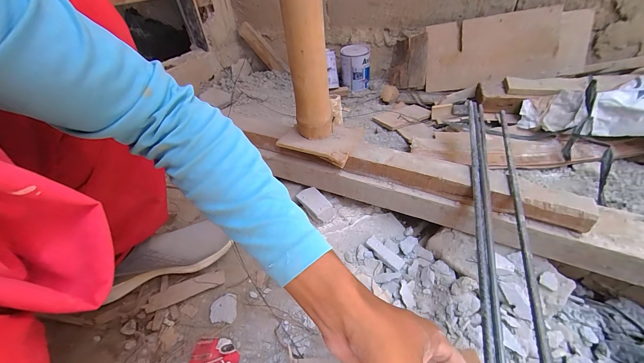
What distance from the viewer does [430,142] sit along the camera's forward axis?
678 millimetres

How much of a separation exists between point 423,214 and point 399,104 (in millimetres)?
515

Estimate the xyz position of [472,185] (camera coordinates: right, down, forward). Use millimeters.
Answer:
(239, 6, 438)

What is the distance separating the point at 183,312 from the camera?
0.50 meters

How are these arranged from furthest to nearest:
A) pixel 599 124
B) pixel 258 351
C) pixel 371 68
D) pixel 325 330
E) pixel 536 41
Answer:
pixel 371 68 > pixel 536 41 > pixel 599 124 > pixel 258 351 > pixel 325 330

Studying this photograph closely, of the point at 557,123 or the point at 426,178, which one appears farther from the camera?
the point at 557,123

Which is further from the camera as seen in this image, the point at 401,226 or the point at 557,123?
the point at 557,123

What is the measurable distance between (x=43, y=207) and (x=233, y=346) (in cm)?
35.7

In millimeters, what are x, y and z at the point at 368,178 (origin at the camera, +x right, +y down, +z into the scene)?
(90, -5, 529)

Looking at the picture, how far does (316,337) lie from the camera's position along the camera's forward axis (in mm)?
427

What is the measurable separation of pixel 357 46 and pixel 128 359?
99.8 cm

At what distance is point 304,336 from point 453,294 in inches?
9.68

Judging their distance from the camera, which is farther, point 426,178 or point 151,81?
point 426,178

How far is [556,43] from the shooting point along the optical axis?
2.417ft

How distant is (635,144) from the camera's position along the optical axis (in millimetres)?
585

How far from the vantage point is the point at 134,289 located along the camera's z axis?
0.52 m

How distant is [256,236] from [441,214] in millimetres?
353

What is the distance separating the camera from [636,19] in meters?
0.71

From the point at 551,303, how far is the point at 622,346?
87 millimetres

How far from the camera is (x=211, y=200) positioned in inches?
10.01

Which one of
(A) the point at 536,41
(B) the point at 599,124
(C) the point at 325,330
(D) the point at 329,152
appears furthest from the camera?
(A) the point at 536,41

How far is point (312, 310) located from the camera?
23.7cm

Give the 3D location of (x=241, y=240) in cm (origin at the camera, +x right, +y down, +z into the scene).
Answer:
(-7.5, 5.4, 25.4)
